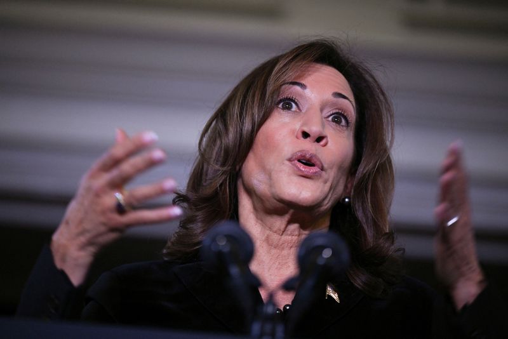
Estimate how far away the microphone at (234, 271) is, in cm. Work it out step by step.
Edge pixels: (203, 237), (258, 314)
Real size across the line of sight ≈ 9.1 cm
Size in pixels = √((258 − 203)² + (314 − 237)²) = 95 px
Focal length ≈ 3180 px
Depth = focal length × real size / size in pixels = 3180 × 9.1 / 95 = 304.6 cm
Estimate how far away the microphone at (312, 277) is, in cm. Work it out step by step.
Edge pixels: (348, 249), (285, 326)
Real size across the line of sight ≈ 9.7 cm
Size in pixels = √((348 − 285)² + (326 − 249)²) = 99 px
Depth = focal length × real size / size in pixels = 3180 × 9.7 / 99 = 311.6 cm
